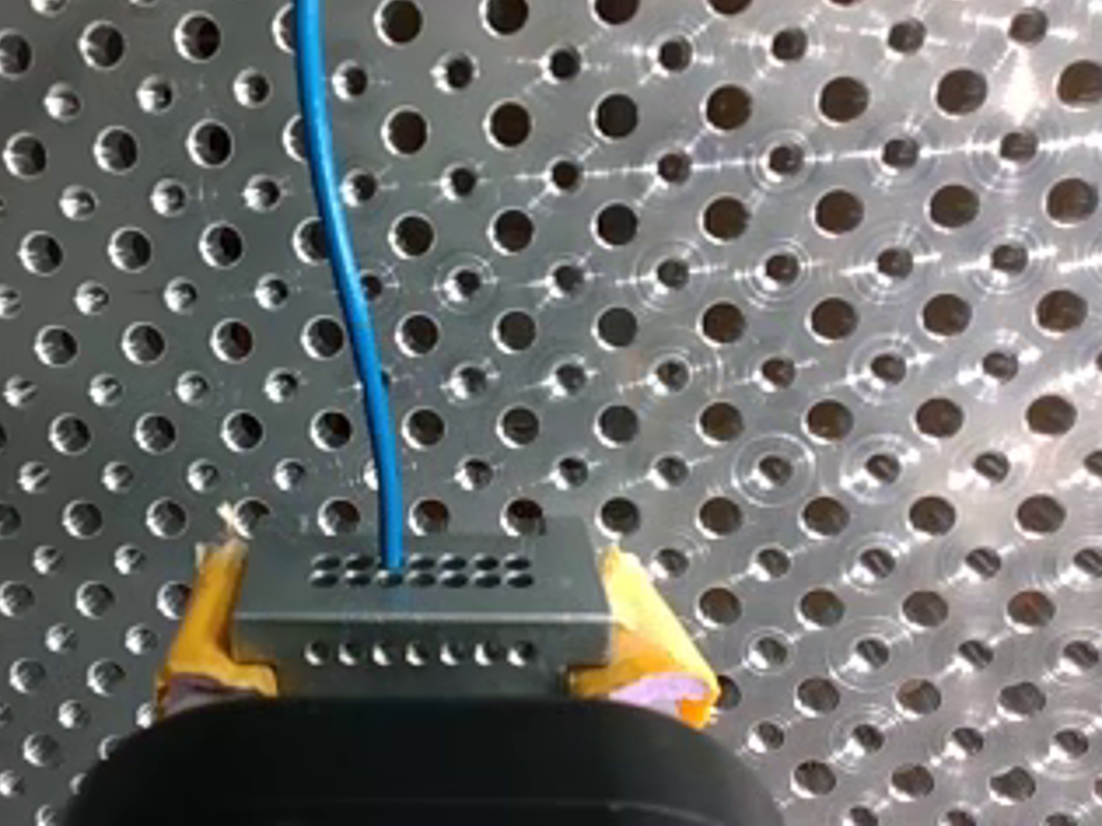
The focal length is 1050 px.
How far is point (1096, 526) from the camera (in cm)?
20.6
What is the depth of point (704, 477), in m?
0.215
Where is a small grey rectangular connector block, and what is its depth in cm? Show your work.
Pixel: (477, 624)
Opposite edges: (235, 622), (605, 608)
Size in the image = √((605 − 235)² + (622 − 608)²) = 370 px
Physical size ≈ 4.1 cm
Distance = focal length × physical size ÷ size in the image = 1050 × 4.1 ÷ 370 = 11.6 cm
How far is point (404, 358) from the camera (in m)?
0.219
